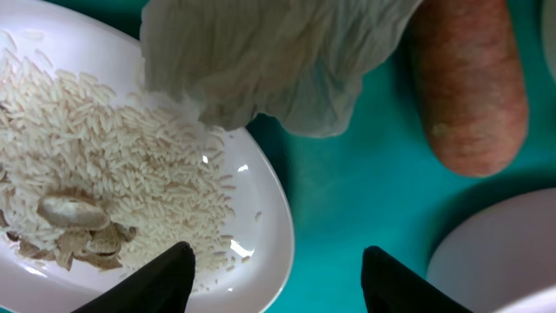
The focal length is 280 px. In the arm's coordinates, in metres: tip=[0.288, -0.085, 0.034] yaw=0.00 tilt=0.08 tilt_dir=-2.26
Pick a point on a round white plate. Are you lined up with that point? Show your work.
Round white plate: pixel (85, 47)
Spot straight below the gripper: (281, 195)
Offset right in the image ≈ -0.069 m
Offset up in the image ≈ 0.060 m
Image right, in the arm's axes = (cos(yaw), sin(yaw)) = (cos(0.00), sin(0.00)) = (1.000, 0.000)
Image up, in the arm's axes = (-sin(yaw), cos(yaw)) = (0.000, 1.000)
Move = offset right × image right + offset up × image up = -0.069 × (1.000, 0.000) + 0.060 × (0.000, 1.000) = (-0.069, 0.060) m
Goal = tip + move = (0.288, -0.085) + (-0.069, 0.060) = (0.219, -0.025) m
Distance to move = √((-0.069)² + 0.060²) = 0.091 m
Lined up (within 0.02 m)? 0.091 ≥ 0.02, so no
